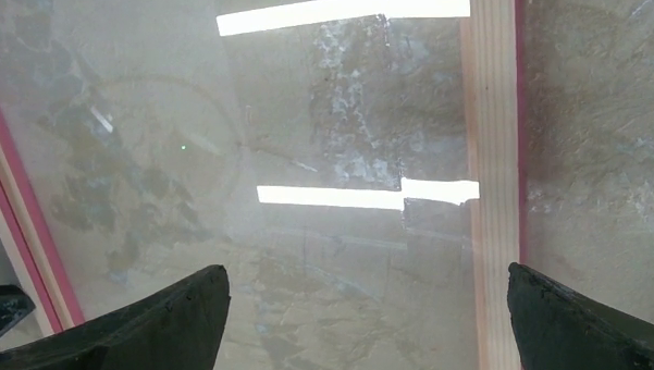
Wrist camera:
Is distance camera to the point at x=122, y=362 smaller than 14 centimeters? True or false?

True.

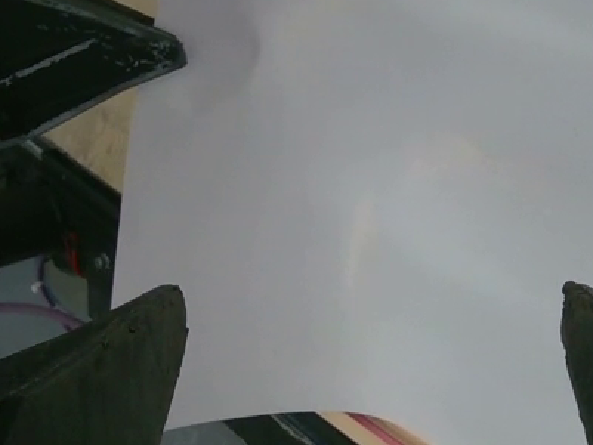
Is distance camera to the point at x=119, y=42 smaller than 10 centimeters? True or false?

False.

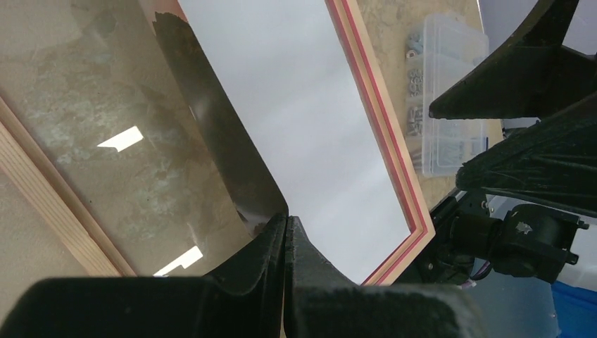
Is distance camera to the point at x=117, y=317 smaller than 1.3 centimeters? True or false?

False.

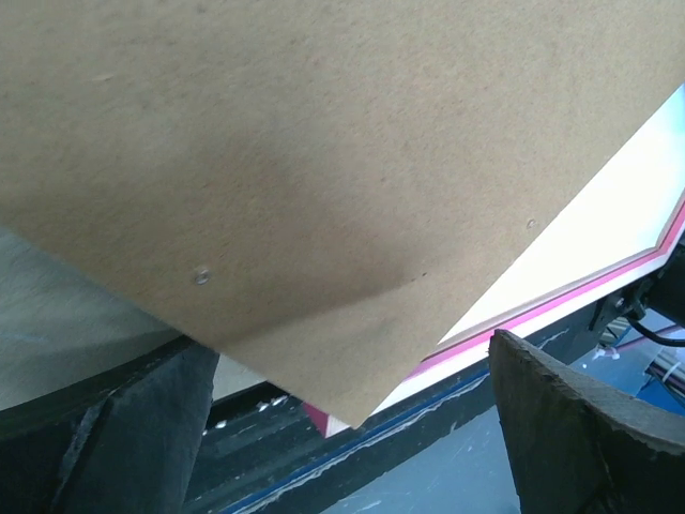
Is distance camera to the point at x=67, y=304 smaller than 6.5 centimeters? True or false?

False.

